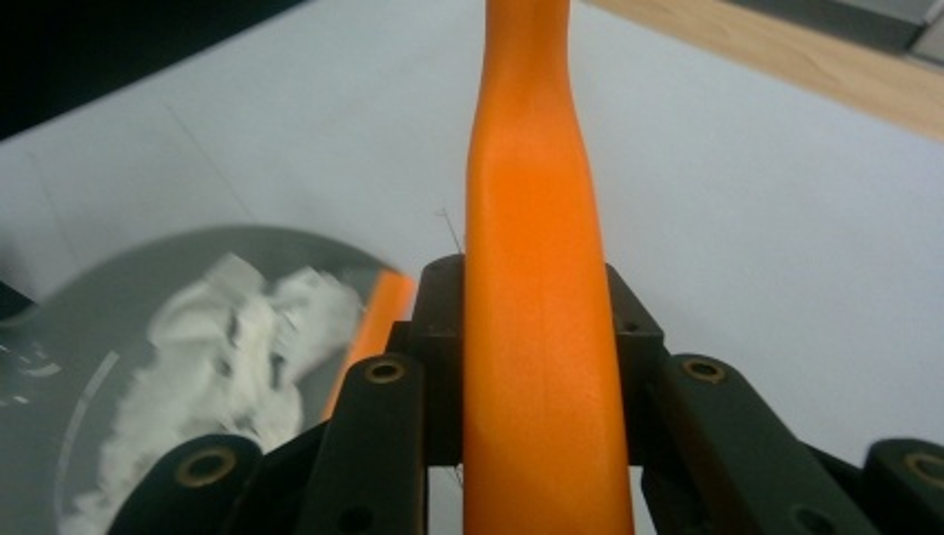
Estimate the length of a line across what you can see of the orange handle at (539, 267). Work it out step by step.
Actual span ≈ 2.3 cm
Edge pixels: (466, 267), (604, 267)
Span in the image = 604 − 466 = 138 px
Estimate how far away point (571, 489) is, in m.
0.064
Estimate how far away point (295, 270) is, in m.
0.254
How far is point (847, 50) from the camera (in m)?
0.337
